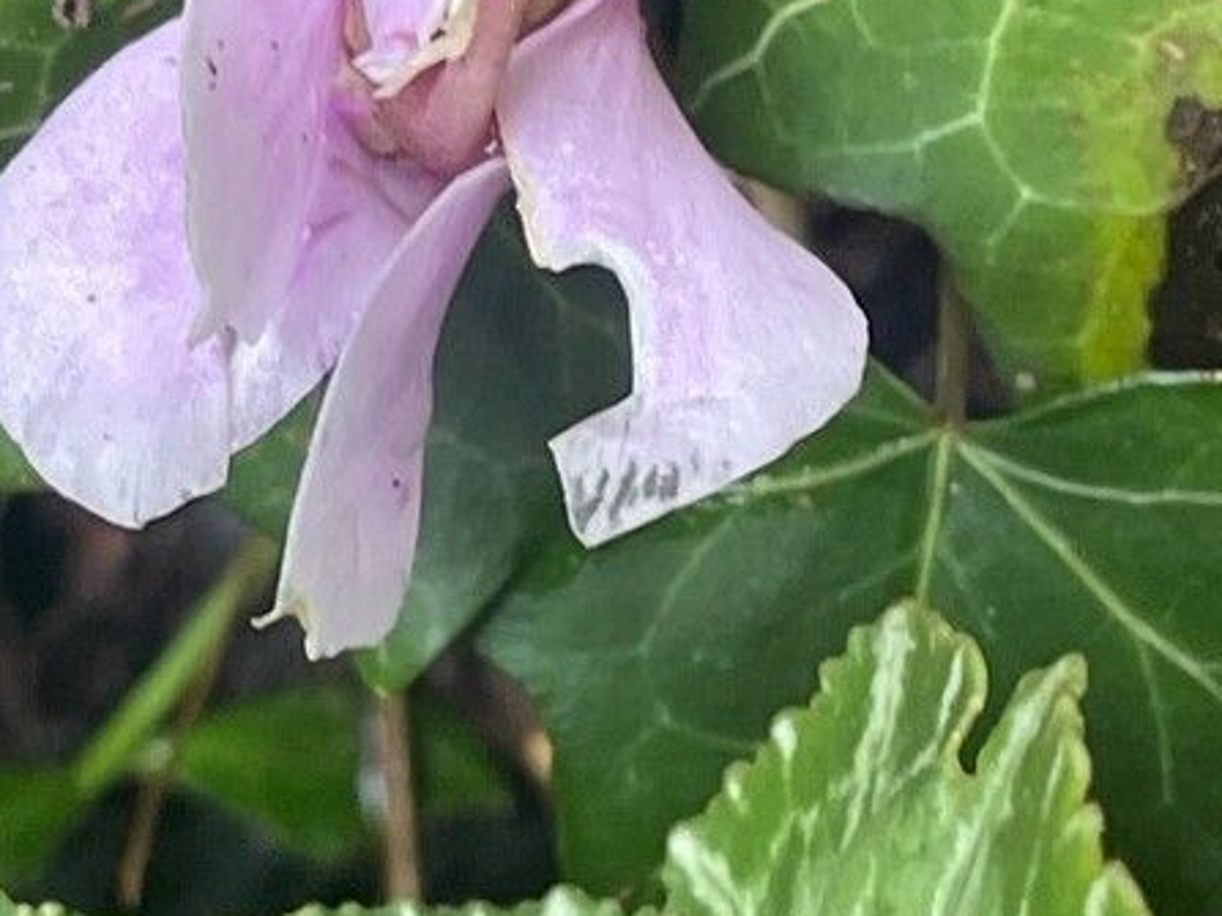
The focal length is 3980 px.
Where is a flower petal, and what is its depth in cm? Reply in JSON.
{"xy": [673, 269], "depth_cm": 15.4}
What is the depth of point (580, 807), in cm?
18.9
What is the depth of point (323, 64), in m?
0.157
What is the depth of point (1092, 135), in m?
0.173
